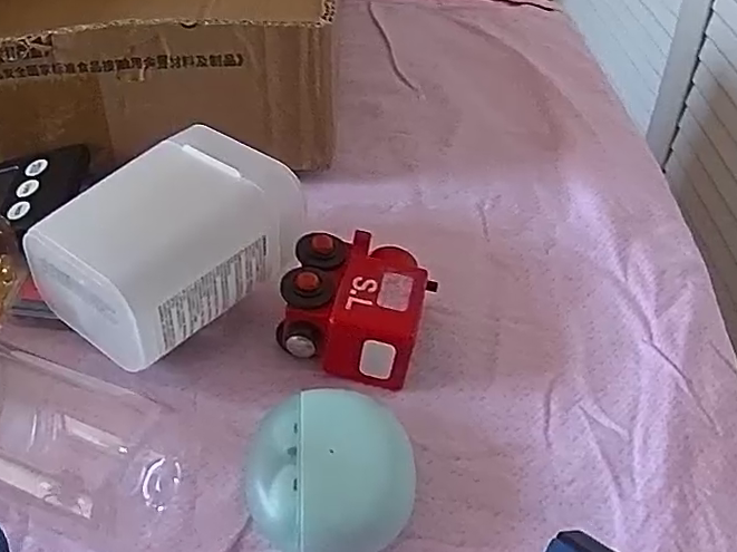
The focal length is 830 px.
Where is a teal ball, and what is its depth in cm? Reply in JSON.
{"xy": [328, 463], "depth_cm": 24.2}
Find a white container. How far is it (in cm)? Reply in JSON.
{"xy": [197, 222], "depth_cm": 27.4}
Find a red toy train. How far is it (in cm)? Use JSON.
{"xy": [352, 317], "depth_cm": 27.4}
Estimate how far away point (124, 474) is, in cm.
22.6
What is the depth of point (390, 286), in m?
0.285
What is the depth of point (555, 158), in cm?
37.8
